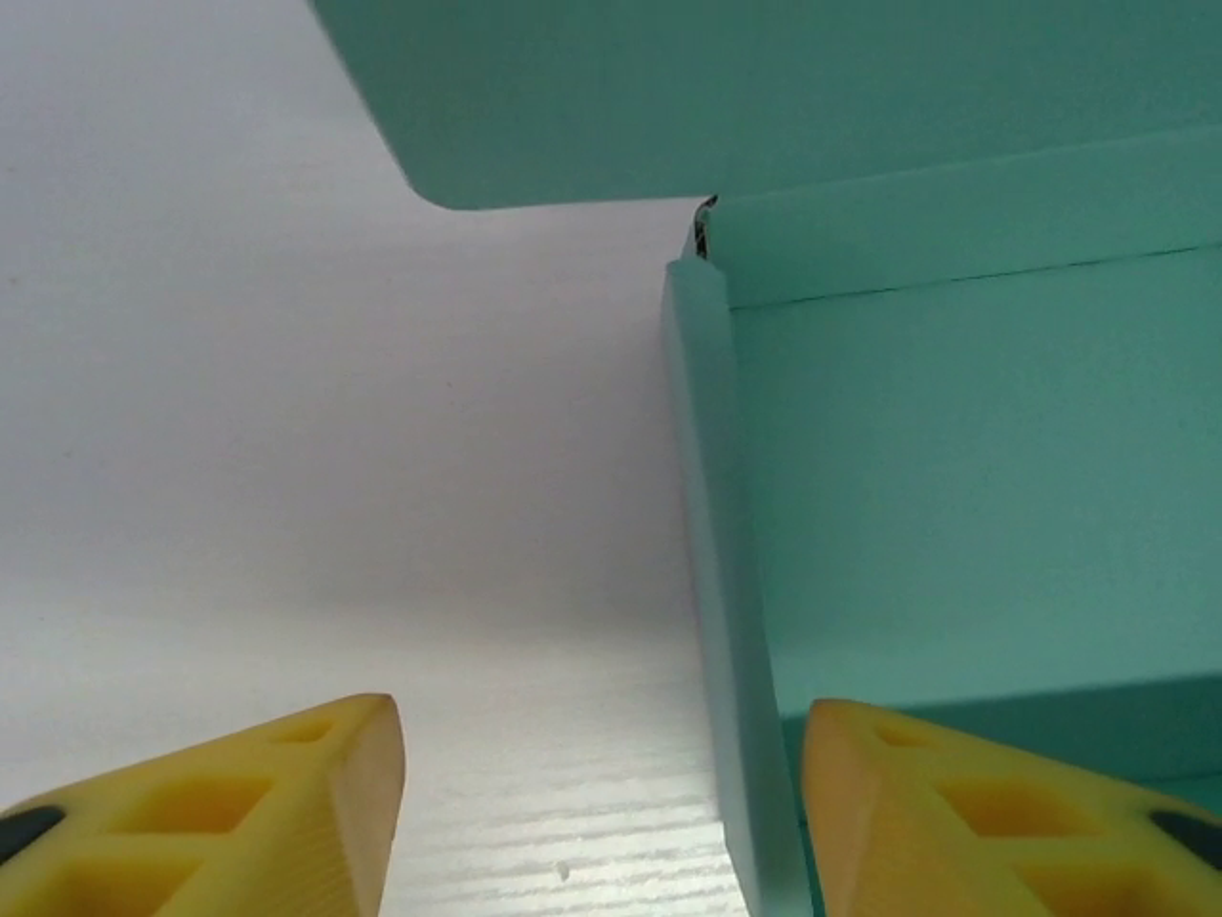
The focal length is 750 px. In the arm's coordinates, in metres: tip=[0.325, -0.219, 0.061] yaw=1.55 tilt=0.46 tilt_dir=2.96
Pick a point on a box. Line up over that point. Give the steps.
Box: at (944, 287)
Where the gripper would land: (598, 641)
Gap right in the picture ≈ 0.066 m
Gap up in the picture ≈ 0.067 m
Picture right, in the arm's axes = (cos(yaw), sin(yaw)) = (cos(1.55), sin(1.55)) = (0.021, 1.000)
Picture up, in the arm's axes = (-sin(yaw), cos(yaw)) = (-1.000, 0.021)
Move = gap right × picture right + gap up × picture up = 0.066 × (0.021, 1.000) + 0.067 × (-1.000, 0.021) = (-0.066, 0.067) m
Target = tip + move = (0.325, -0.219) + (-0.066, 0.067) = (0.259, -0.152) m
Distance to move = √((-0.066)² + 0.067²) = 0.094 m
Lined up before moving (within 0.02 m)? 0.094 ≥ 0.02, so no
